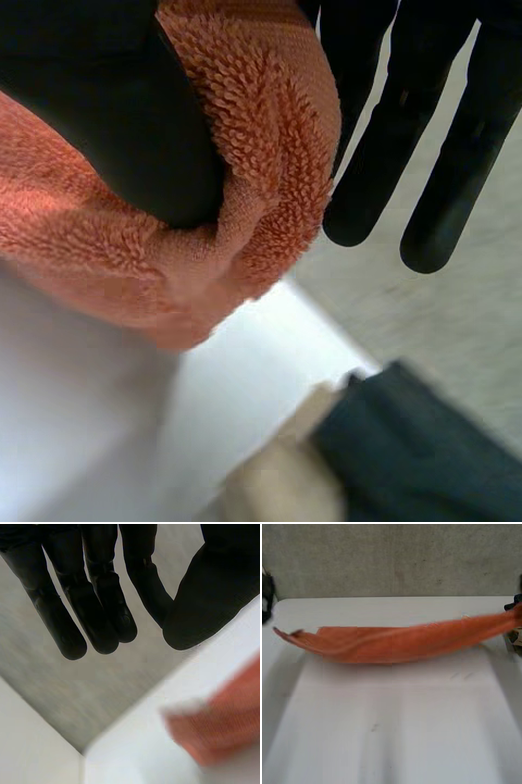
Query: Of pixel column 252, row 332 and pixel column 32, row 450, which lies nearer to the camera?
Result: Closer: pixel column 32, row 450
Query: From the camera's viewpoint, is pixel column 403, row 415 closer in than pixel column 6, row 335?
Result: yes
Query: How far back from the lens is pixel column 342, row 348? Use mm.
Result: About 680 mm.
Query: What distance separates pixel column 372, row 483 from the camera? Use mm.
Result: I'd say 251 mm.
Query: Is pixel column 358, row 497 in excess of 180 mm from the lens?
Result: yes
